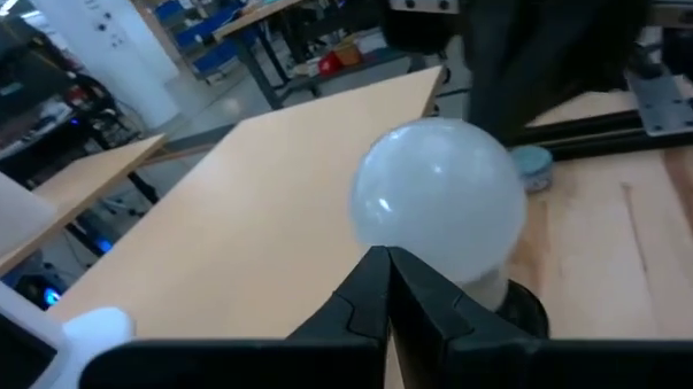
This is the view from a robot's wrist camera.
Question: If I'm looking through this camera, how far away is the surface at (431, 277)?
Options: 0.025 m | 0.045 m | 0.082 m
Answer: 0.082 m

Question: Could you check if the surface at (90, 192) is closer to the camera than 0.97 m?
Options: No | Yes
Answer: No

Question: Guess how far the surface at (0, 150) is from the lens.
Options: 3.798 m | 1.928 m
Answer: 1.928 m

